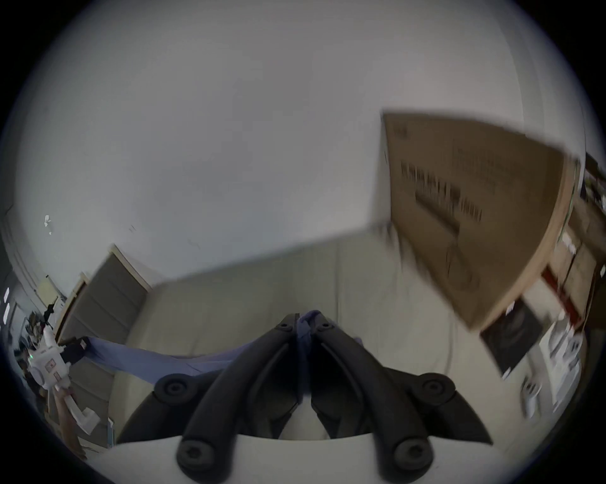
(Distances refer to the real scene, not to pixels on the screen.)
point-to-point distance the spot at (x=214, y=150)–the spot at (x=373, y=238) = 0.677 meters
lens-to-spot at (x=373, y=238) distance = 0.679 meters
real distance the spot at (x=165, y=337) to the spot at (x=256, y=377) = 0.771 meters
the spot at (x=383, y=221) range from camera = 0.747 meters
the spot at (x=256, y=377) or the spot at (x=214, y=150) in front = the spot at (x=256, y=377)
measured depth of the spot at (x=362, y=359) = 0.061 meters
the spot at (x=165, y=337) depth estimate = 0.508 meters
the spot at (x=406, y=132) camera range = 0.416 meters
